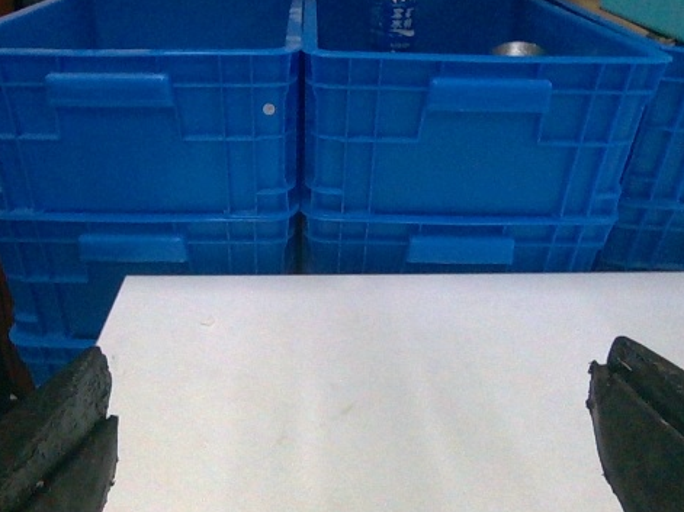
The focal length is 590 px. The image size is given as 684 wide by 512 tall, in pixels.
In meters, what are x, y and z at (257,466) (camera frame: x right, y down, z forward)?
(-0.055, 0.138, 0.385)

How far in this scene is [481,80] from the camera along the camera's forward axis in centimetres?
49.6

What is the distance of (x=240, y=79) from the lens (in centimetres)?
48.5

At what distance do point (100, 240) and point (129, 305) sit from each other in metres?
0.08

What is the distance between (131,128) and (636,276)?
19.73 inches

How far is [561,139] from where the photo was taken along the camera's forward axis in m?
0.54

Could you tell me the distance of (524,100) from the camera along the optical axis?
50.1 cm

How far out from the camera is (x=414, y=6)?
787 millimetres

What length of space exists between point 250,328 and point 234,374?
0.182 ft

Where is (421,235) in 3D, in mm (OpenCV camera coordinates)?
(77, -20, 581)

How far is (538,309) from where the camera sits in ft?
1.78

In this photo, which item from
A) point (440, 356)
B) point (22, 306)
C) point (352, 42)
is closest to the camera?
point (440, 356)

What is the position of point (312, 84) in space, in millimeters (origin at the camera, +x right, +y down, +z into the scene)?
(-25, -148, 502)

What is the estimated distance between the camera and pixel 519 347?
1.641 feet

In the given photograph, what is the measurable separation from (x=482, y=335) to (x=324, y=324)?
0.14 m

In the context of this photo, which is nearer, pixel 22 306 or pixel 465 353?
pixel 465 353

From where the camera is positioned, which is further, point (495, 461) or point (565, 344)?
point (565, 344)

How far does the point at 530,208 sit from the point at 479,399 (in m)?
0.21

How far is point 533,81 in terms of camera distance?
49.9cm

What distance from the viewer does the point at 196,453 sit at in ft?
1.28

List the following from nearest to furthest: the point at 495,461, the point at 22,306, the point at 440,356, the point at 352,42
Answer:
the point at 495,461
the point at 440,356
the point at 22,306
the point at 352,42

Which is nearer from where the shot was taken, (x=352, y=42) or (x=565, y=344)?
(x=565, y=344)

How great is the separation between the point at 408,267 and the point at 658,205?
26.4cm
